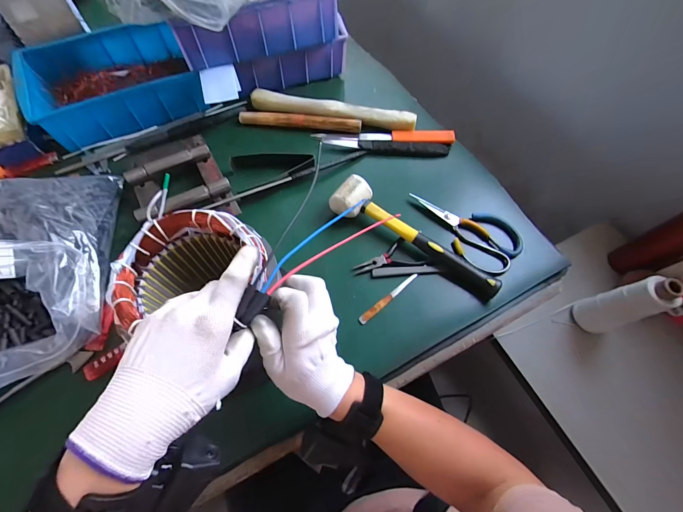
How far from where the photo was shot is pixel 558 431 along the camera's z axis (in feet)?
1.802

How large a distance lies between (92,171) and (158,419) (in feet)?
1.825

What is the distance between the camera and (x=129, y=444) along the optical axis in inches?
7.13

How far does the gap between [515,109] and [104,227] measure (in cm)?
94.3

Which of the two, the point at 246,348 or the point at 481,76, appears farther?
the point at 481,76

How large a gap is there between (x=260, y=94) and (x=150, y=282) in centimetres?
45.9

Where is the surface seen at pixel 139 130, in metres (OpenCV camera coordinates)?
(-0.394, -0.244, 0.597)

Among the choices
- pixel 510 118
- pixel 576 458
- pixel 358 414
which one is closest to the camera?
pixel 358 414

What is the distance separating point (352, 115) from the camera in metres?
0.601

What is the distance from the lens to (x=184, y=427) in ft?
0.653

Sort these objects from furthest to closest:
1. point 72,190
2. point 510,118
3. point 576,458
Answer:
point 510,118
point 576,458
point 72,190

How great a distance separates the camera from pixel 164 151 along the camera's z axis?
0.545 metres

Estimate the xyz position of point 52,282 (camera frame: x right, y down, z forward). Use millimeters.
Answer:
(-370, 34, 392)

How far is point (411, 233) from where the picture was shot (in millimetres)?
472

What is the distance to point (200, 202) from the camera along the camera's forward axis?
48.3 centimetres

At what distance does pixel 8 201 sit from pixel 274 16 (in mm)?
489

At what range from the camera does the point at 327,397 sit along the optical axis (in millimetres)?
291

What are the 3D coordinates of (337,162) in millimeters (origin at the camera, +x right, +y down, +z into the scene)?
(-8, -171, 560)

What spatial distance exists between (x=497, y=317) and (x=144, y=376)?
0.443 meters

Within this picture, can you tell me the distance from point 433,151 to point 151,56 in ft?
2.095

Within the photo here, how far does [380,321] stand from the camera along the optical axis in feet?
1.430

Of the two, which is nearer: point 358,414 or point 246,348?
point 246,348

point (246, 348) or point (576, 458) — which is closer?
point (246, 348)
